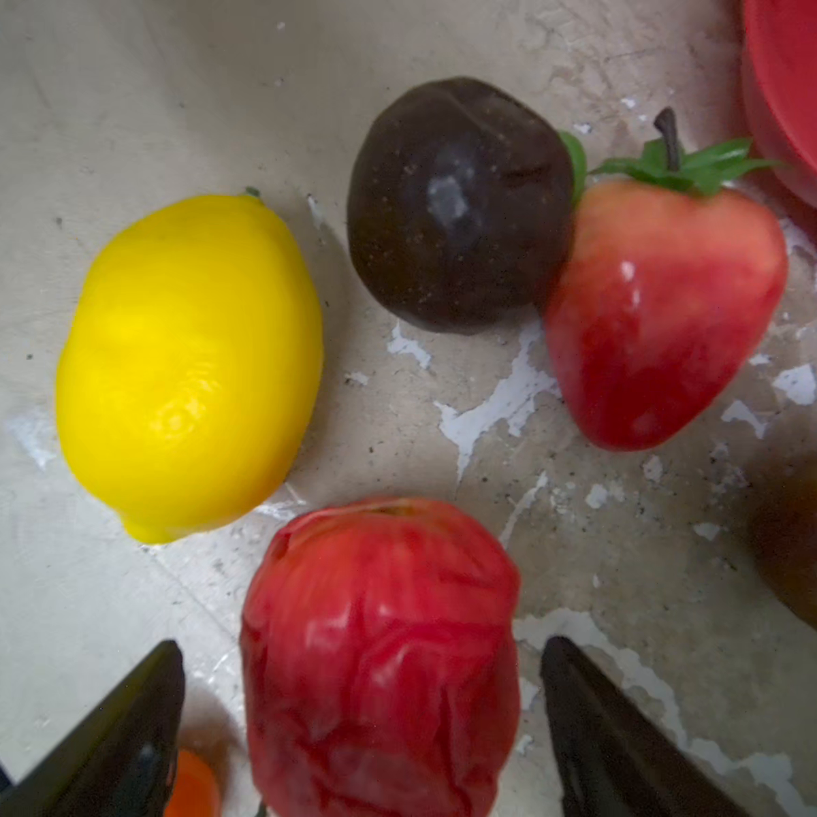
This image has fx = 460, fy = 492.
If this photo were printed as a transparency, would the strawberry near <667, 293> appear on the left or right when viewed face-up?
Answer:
right
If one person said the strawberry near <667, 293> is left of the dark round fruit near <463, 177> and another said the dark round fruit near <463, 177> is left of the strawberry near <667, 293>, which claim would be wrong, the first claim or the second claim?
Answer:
the first claim
